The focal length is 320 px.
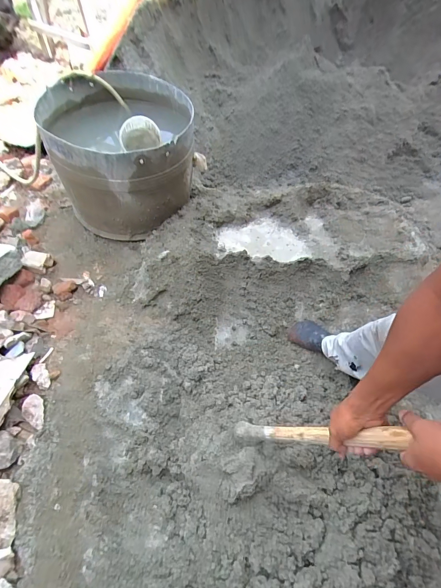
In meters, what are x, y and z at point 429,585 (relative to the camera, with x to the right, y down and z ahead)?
(0.493, 0.685, 0.745)

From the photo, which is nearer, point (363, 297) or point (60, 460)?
point (60, 460)

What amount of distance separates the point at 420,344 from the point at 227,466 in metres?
0.660

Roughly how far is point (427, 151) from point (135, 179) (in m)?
1.399

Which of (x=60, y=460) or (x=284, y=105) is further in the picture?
(x=284, y=105)

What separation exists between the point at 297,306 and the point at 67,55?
2254 mm

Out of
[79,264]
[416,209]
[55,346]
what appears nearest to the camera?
[55,346]

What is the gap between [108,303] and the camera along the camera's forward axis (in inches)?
47.10

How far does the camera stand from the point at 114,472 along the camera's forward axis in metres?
0.910

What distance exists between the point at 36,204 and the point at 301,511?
4.891ft

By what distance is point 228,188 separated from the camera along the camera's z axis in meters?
1.501

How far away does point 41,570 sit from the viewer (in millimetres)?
762

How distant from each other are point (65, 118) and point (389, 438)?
1429 mm

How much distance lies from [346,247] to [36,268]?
118.9 centimetres

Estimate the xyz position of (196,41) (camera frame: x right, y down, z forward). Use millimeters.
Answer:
(-122, -1307, 1644)

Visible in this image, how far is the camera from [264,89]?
1.518 metres

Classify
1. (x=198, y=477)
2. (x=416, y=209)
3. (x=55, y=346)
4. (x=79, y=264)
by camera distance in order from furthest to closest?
(x=416, y=209) → (x=79, y=264) → (x=55, y=346) → (x=198, y=477)

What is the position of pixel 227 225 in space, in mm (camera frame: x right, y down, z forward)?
(28, -282, 1303)

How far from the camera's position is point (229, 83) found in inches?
66.20

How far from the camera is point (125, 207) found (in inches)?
45.95

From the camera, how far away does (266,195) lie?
1358 millimetres

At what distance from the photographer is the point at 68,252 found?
129.9cm

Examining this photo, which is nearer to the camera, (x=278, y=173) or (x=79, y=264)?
(x=79, y=264)
